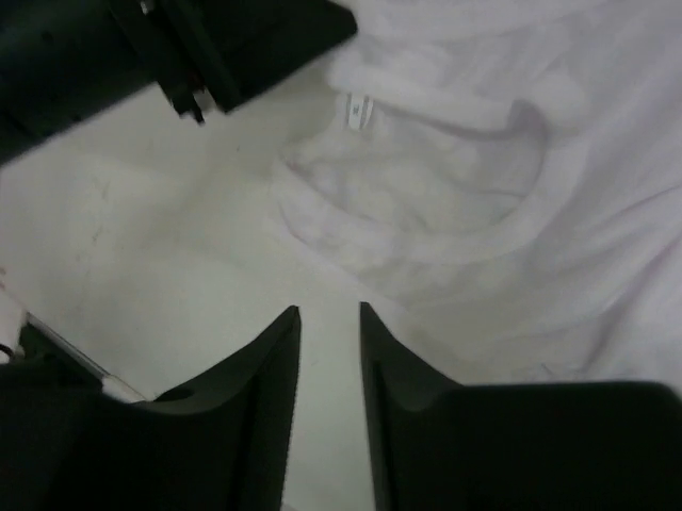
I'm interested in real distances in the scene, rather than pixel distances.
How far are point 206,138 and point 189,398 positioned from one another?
268 mm

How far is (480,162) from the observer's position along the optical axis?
0.638ft

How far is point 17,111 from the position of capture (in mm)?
161

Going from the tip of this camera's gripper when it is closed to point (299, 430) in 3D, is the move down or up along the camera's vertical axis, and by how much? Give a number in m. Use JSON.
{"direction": "down", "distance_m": 0.084}

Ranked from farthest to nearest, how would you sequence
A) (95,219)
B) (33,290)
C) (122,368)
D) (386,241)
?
(33,290)
(95,219)
(122,368)
(386,241)

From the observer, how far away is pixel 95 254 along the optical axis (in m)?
0.39

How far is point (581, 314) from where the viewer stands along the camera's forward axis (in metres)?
0.17

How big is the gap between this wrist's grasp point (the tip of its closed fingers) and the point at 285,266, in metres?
0.12

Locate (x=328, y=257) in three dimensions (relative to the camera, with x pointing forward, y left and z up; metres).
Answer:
(0.241, 0.008, 0.001)

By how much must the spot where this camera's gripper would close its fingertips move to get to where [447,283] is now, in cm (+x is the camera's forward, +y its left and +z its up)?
(5.4, -5.5, 0.7)

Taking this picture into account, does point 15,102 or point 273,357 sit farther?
point 15,102

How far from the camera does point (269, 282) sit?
10.52 inches

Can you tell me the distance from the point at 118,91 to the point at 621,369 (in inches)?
9.33

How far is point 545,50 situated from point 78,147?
1.401 feet

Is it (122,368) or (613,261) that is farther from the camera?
(122,368)

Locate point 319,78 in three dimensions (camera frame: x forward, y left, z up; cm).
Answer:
(24.7, 1.4, 10.7)

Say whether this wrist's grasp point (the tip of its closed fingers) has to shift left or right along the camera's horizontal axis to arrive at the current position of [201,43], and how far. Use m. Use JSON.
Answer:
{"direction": "left", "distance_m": 0.050}

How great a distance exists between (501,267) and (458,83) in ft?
0.30

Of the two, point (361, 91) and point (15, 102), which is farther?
point (361, 91)

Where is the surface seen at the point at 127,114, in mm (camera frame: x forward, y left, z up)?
(365, 190, 128)

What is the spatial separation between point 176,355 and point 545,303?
0.866ft

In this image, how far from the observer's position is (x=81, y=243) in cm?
41.0

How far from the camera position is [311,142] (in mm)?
249

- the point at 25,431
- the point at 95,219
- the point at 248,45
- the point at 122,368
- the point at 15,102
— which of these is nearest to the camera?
the point at 25,431

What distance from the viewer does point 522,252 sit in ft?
0.60

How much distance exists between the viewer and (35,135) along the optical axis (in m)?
0.17

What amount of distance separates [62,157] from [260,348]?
45.2 cm
